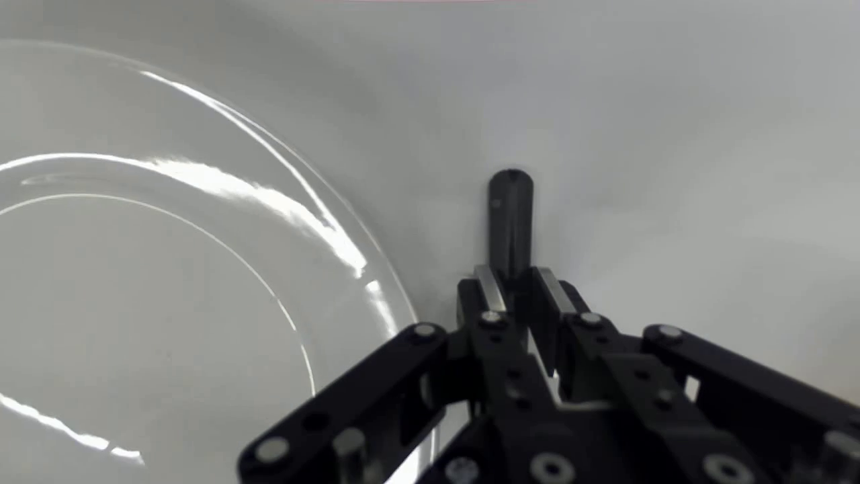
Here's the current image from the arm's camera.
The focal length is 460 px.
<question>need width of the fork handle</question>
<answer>around 16 millimeters</answer>
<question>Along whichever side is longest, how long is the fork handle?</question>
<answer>around 40 millimeters</answer>
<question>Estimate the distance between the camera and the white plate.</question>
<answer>around 181 millimeters</answer>
